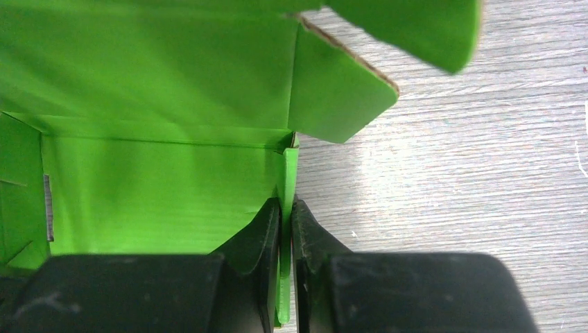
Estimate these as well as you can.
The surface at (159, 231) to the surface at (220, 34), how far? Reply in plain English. Straight-line distance, the surface at (159, 231) to the surface at (220, 34): 4.6 in.
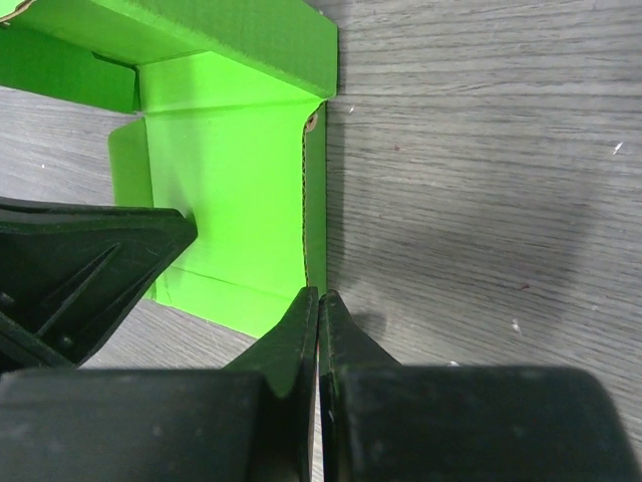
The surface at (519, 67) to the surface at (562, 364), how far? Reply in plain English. Straight-line distance, the surface at (519, 67) to the surface at (562, 364): 3.3 in.
